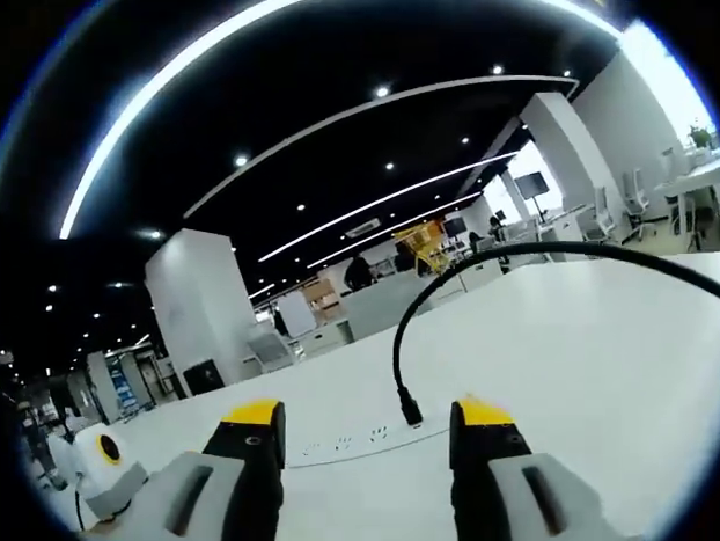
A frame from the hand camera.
**Question:** Camera-to-surface at (251, 338) range in m?
**Answer:** Roughly 2.28m.

**Question:** Which of the surface at (322, 346) and the surface at (504, 317) is the camera farther from?
**Answer:** The surface at (322, 346) is farther.

**Question:** If I'm looking through this camera, how far away is the surface at (375, 468) in m?
**Answer:** It's about 0.17m away.

**Question:** Could you estimate how far the surface at (307, 238) is from the camera in m?
**Answer:** Close to 4.73m.

**Question:** In this picture, how far from the camera is the surface at (518, 197) in m?
**Answer:** Depth: 4.65m.

**Question:** How far would I have to move to get from the surface at (518, 197) to the surface at (364, 226) in a straight line in m?
**Answer:** roughly 3.68m

**Question:** The surface at (364, 226) is how far from the camera in m?
**Answer:** Somewhere near 4.69m.

**Question:** How far are the surface at (322, 346) and the surface at (307, 238) from each other in m?
**Answer:** Around 2.96m, point to point.

